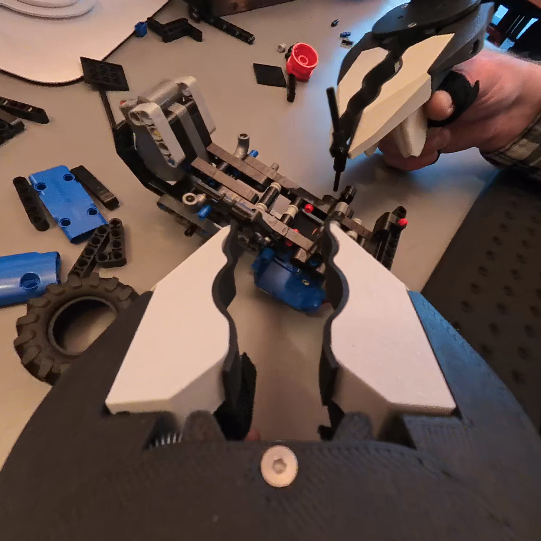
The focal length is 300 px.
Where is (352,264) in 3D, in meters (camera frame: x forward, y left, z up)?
(0.103, -0.029, 0.002)

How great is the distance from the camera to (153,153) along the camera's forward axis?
156 mm

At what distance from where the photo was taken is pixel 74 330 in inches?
6.64

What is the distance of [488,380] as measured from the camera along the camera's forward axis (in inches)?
2.58

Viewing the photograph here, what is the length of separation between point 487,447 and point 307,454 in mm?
34

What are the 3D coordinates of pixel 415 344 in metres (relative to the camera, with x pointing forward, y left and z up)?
(0.074, -0.036, -0.018)

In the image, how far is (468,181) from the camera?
0.32 metres

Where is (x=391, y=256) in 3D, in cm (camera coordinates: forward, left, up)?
(18.2, -7.6, 0.9)

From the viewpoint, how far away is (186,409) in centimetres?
6.6

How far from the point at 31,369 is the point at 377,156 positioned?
1.031 feet

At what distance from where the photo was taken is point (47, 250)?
7.28 inches

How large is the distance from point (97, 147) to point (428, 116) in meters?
0.24

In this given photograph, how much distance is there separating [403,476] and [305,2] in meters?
0.57

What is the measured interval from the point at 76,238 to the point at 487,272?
0.29m

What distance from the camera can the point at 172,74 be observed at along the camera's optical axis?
283mm

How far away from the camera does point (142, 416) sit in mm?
63

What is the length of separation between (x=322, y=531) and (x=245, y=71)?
36.8 centimetres

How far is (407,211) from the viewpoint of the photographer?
27.2cm
